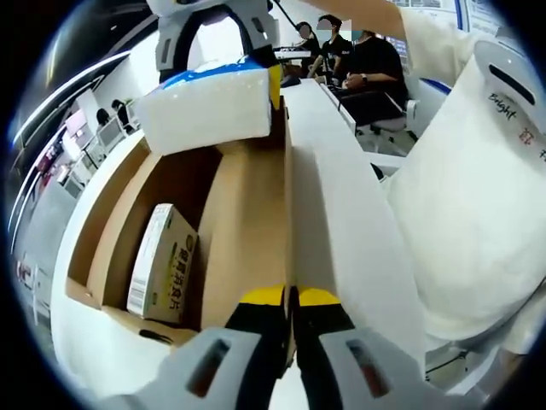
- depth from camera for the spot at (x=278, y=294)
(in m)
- Looks like 0.088 meters.
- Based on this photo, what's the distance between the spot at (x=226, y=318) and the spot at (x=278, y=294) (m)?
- About 0.099 meters, straight-line.
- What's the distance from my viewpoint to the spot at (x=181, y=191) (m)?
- Roughly 0.210 meters.
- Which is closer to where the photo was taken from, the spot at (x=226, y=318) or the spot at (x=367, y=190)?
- The spot at (x=226, y=318), it seems.
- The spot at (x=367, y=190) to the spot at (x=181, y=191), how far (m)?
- Around 0.246 meters, point to point.
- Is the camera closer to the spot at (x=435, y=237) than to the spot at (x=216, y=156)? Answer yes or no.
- yes
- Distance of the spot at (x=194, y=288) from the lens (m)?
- It's 0.166 meters away.
